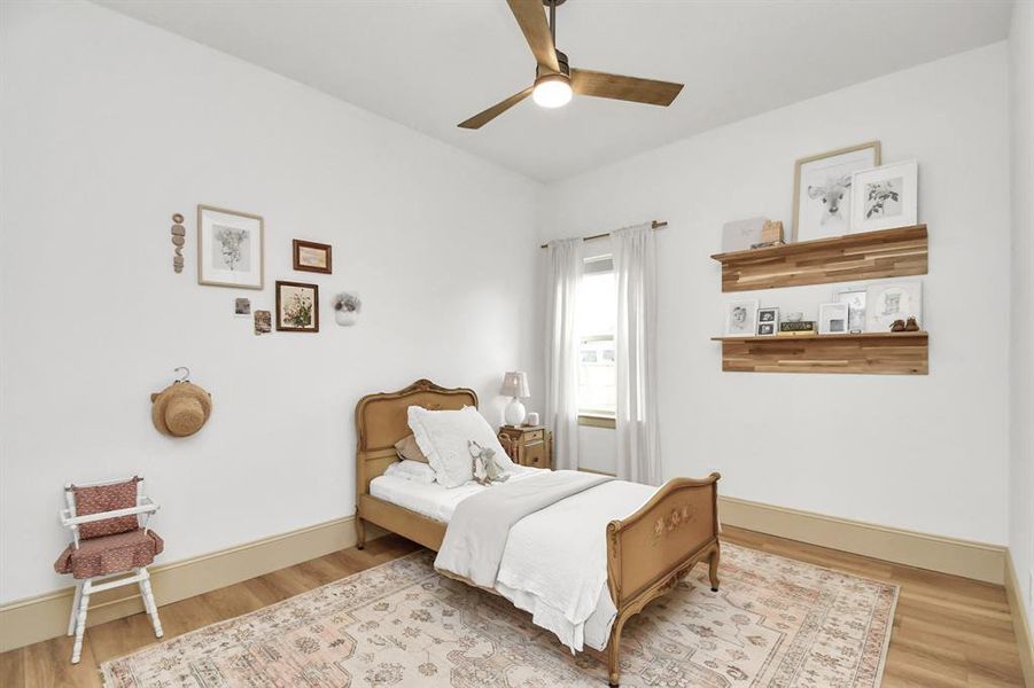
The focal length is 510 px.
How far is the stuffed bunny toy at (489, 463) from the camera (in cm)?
333.8
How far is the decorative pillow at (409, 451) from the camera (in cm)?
365.2
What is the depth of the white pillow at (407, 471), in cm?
349.0
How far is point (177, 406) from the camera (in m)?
2.719
